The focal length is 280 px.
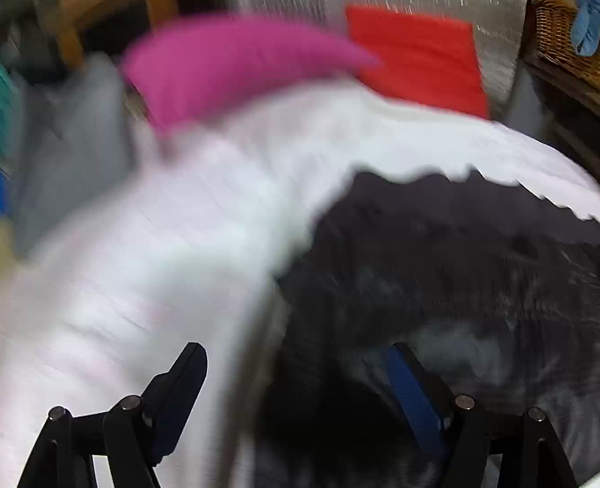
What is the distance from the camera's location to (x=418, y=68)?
56.9 cm

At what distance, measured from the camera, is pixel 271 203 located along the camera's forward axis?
305mm

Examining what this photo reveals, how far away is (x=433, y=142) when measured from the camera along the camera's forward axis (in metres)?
0.427

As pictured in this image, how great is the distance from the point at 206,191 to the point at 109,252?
15.0cm

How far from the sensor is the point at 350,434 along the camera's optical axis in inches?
4.85

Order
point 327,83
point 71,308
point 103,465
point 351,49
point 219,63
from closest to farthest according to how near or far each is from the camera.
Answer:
1. point 103,465
2. point 71,308
3. point 219,63
4. point 351,49
5. point 327,83

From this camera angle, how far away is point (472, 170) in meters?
0.328

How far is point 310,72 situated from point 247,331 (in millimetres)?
349

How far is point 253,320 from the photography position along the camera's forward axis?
203 mm

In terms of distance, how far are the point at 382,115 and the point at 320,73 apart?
16.3cm

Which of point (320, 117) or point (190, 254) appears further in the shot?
point (320, 117)

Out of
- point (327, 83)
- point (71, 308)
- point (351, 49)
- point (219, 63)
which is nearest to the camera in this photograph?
point (71, 308)

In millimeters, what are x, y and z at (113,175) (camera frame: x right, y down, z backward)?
(-278, -110, -340)

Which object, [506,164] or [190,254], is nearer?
[190,254]

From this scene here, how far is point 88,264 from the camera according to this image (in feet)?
0.875

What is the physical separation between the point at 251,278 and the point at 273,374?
89mm

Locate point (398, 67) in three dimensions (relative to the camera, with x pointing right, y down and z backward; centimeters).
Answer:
(25.2, -45.9, -57.5)

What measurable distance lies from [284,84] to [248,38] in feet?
0.293

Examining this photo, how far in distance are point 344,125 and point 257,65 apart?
0.580ft

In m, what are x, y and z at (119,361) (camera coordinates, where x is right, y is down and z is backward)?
(-0.151, 0.094, -0.180)

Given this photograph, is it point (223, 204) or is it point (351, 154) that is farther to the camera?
point (351, 154)

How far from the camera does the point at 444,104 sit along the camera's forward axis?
569 mm

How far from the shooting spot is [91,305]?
224 millimetres
